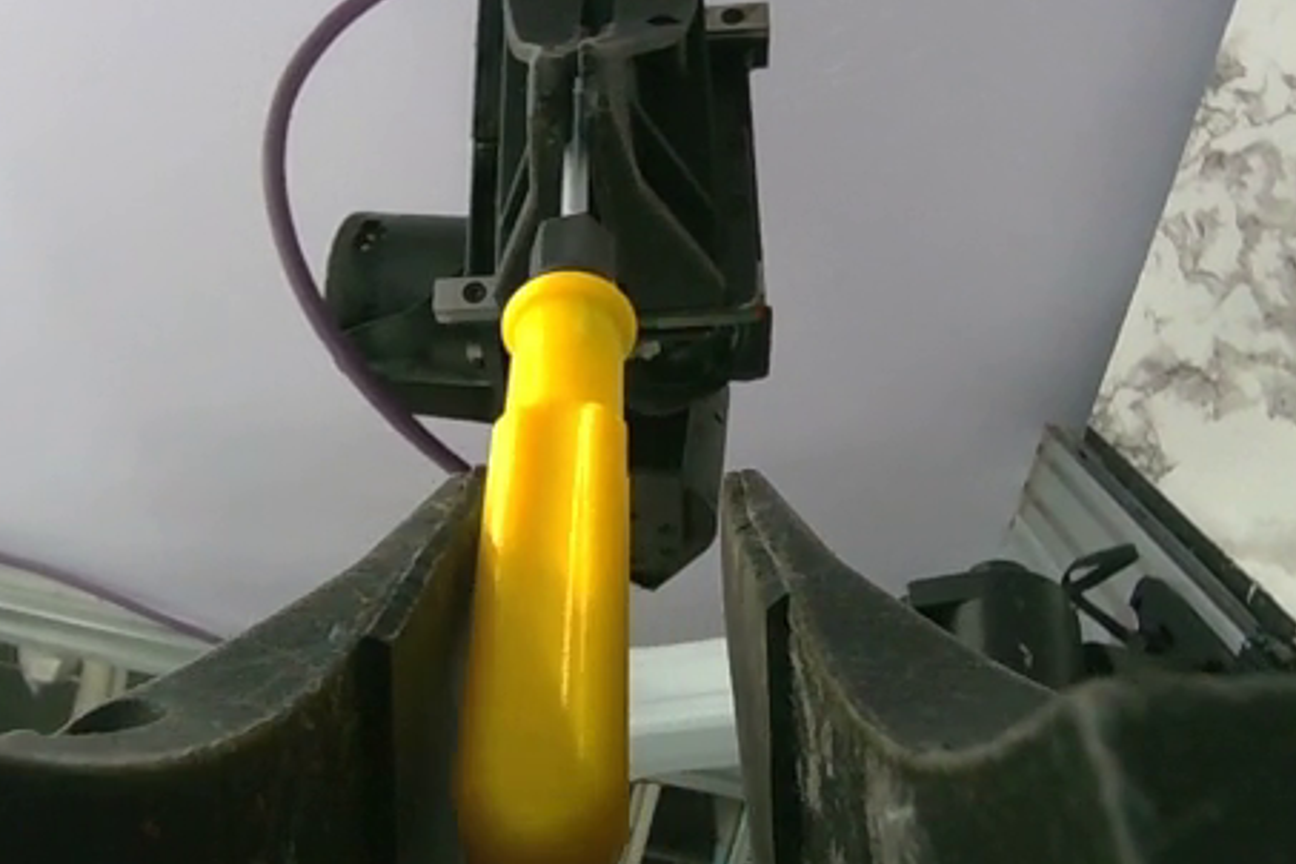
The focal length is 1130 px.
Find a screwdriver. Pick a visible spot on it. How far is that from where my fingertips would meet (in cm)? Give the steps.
Where the fingertips would meet: at (605, 496), depth ≈ 14.9 cm
Screwdriver: at (542, 756), depth ≈ 10.1 cm
Ahead = object depth − fingertip depth = 10.1 − 14.9 = -4.8 cm
Right of the fingertips ≈ -0.4 cm
Down from the fingertips ≈ 1.7 cm
Total distance = √(ahead² + right² + down²) = √((-4.8)² + (-0.4)² + 1.7²) = 5.1 cm
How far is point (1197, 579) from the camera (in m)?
0.560
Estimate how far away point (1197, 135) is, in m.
0.664
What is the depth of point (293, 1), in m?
0.683
